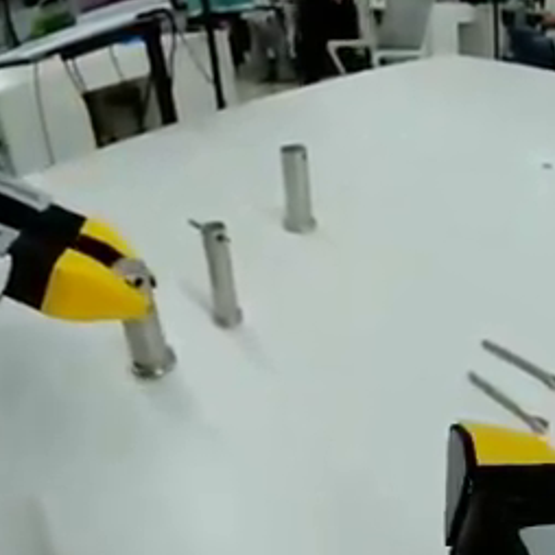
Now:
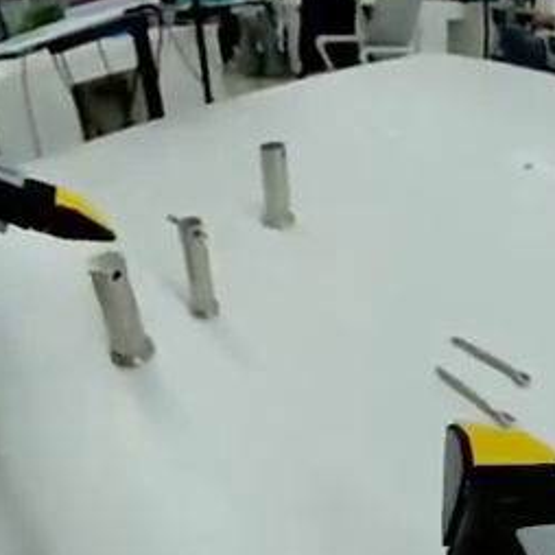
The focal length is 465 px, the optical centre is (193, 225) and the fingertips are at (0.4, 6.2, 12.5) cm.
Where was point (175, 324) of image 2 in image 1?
[197, 332]
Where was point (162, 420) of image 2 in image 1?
[182, 429]
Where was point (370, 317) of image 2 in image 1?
[396, 322]
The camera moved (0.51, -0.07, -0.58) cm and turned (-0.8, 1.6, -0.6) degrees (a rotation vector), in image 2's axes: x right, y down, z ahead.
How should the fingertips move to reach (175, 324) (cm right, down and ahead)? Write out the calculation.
In image 1: (197, 332)
Lens distortion: small
With the camera's turn undone = (197, 332) rotated by (0.8, -1.6, 0.6) degrees = (183, 325)
Parallax in x = 183 − 175 = 8 px, too small to triangulate
Depth ≈ 27.7 cm
Right of the camera = (x − centre x) × depth / focal length = (175 − 193) × 27.7 / 465 = -1.1 cm
Down from the camera = (y − centre y) × depth / focal length = (324 − 225) × 27.7 / 465 = 5.9 cm
Offset = (right, down, depth) − fingertips = (-1.1, 5.9, 27.7) − (0.4, 6.2, 12.5) = (-1.5, -0.3, 15.2) cm
Between the fingers? no
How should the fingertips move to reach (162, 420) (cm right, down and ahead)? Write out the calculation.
In image 1: (182, 429)
Lens distortion: too large to triangulate
Depth ≈ 21.2 cm
Right of the camera ≈ -1.5 cm
Down from the camera ≈ 9.5 cm
Offset = (right, down, depth) − fingertips = (-1.5, 9.5, 21.2) − (0.4, 6.2, 12.5) = (-1.9, 3.3, 8.7) cm
Between the fingers? no
